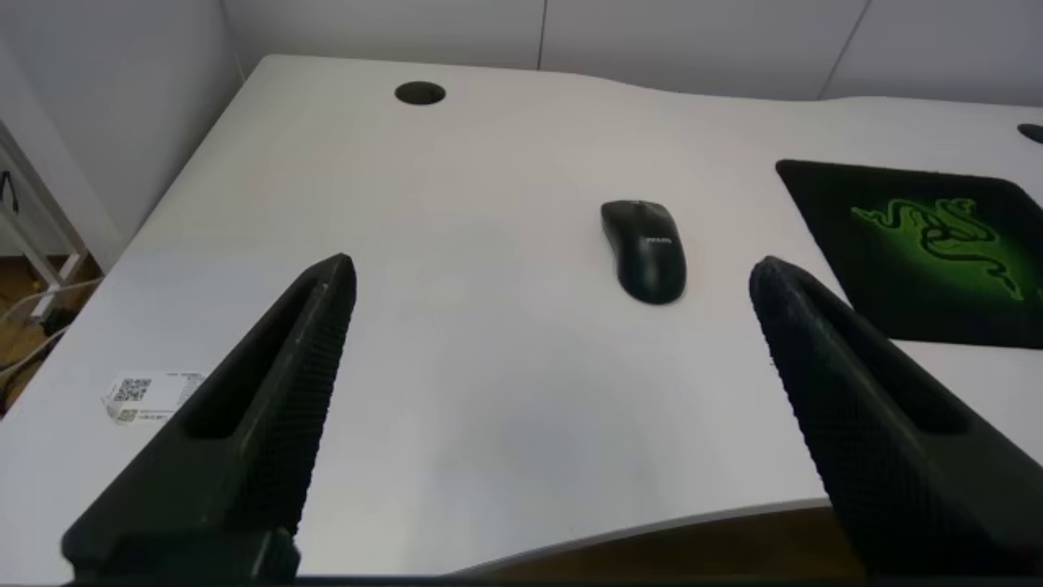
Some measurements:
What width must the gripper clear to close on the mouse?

Best guess: 2 inches.

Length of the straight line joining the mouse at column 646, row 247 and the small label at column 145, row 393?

Estimated: 14 inches.

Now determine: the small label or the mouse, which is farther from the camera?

I think the mouse.

